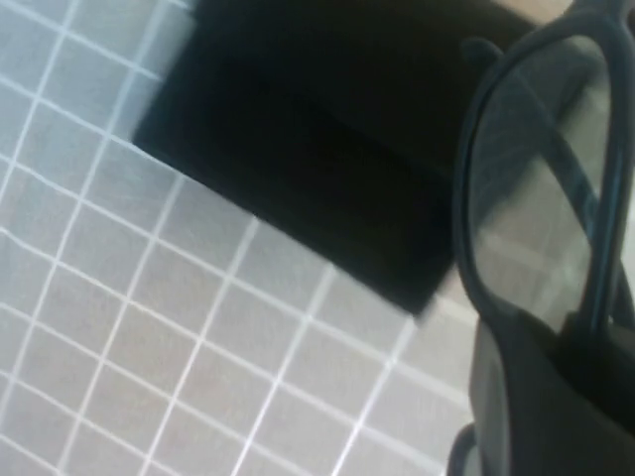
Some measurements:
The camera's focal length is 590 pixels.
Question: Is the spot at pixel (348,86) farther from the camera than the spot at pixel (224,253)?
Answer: No

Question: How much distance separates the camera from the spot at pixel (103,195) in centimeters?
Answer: Approximately 33.3 cm

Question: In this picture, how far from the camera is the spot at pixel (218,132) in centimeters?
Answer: Approximately 29.8 cm

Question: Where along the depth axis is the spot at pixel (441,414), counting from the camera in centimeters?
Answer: Approximately 29.9 cm

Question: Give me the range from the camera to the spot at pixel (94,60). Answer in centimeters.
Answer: Approximately 32.7 cm

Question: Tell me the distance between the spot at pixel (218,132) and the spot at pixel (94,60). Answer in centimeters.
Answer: Approximately 8.9 cm

